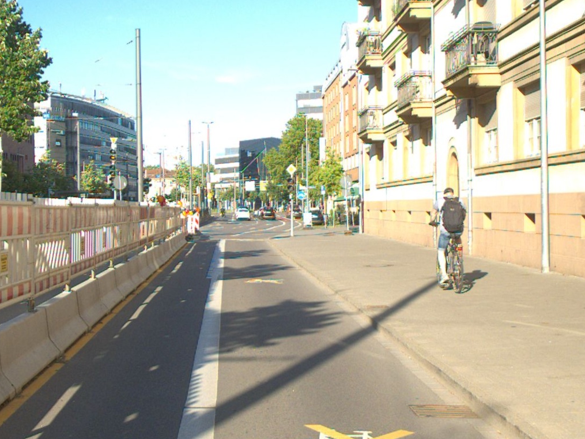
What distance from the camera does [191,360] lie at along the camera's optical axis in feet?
31.7

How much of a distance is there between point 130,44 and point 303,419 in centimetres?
4059

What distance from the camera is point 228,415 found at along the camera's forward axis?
7.16 meters

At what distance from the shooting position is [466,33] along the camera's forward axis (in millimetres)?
23787

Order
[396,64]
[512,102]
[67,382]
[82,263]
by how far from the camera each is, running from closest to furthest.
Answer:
1. [67,382]
2. [82,263]
3. [512,102]
4. [396,64]

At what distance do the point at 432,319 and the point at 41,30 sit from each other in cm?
1147

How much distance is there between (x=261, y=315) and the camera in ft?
44.5

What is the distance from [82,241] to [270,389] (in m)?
4.84

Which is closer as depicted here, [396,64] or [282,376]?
[282,376]

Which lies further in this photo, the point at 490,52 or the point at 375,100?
the point at 375,100

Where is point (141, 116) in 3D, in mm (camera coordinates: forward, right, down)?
(45717, -7485, -4867)

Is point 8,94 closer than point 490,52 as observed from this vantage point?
Yes

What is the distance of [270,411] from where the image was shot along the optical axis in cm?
733

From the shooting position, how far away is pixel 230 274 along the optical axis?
22.0 meters

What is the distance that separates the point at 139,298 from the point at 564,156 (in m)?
9.12

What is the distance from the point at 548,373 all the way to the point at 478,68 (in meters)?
16.0

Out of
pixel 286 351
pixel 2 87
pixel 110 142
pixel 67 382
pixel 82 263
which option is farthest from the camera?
pixel 110 142

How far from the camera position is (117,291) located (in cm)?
1509

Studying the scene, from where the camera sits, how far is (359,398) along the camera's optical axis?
7.91 metres

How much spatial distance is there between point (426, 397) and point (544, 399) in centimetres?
101

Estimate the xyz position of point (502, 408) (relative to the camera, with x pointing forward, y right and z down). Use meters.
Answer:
(7.17, 1.60, 1.37)

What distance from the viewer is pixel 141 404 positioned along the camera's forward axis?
7421mm

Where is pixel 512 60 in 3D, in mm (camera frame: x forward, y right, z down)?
(22466, 5242, -3629)
